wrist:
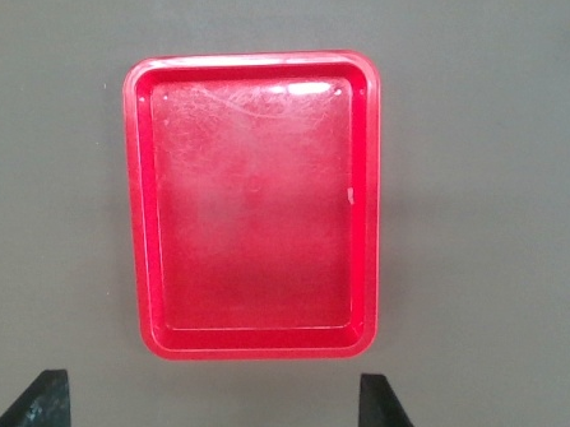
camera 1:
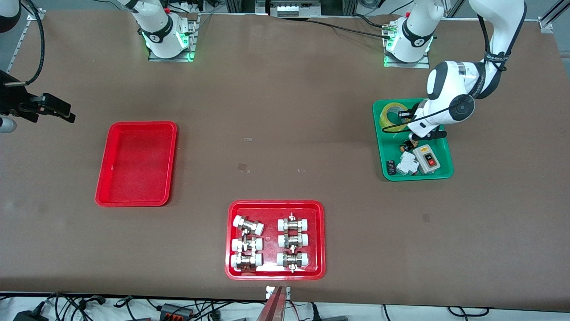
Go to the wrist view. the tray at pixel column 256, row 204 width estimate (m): 0.27
